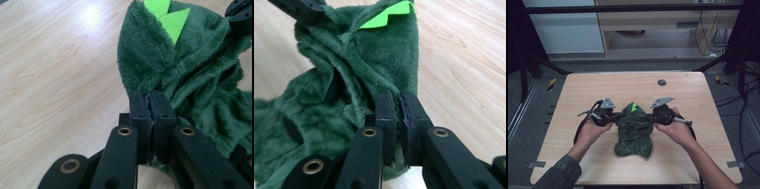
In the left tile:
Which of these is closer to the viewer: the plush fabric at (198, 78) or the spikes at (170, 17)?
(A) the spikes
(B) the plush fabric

(A)

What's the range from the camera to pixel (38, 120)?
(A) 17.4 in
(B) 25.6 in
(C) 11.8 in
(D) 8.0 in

(D)

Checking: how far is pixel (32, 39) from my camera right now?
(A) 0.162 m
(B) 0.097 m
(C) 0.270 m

(C)

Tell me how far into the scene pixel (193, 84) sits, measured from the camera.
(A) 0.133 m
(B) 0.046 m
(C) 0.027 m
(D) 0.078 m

(A)

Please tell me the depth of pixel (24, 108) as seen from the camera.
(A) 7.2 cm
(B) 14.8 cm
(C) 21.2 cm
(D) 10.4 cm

(C)

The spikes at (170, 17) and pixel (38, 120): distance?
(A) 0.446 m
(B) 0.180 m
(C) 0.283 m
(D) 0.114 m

(B)

